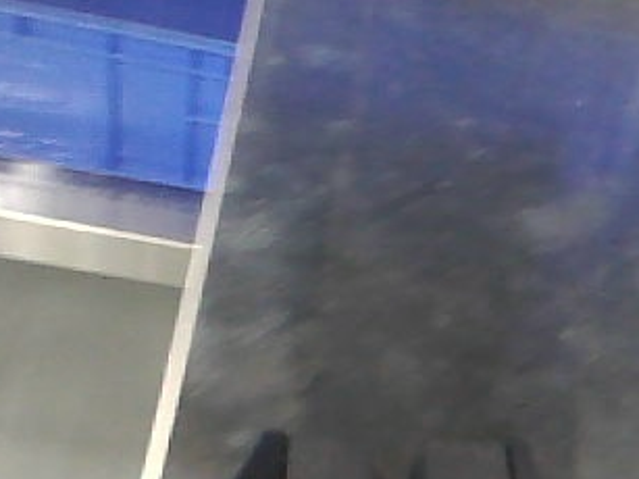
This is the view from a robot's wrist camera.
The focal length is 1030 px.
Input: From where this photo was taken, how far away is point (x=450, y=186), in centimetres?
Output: 33.8
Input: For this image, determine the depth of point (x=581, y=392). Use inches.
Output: 11.6
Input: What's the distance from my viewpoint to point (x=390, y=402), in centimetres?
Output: 28.0
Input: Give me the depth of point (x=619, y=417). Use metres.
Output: 0.291
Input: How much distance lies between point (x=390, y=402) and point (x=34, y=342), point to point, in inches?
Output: 40.0
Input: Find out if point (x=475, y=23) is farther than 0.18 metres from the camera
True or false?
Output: true
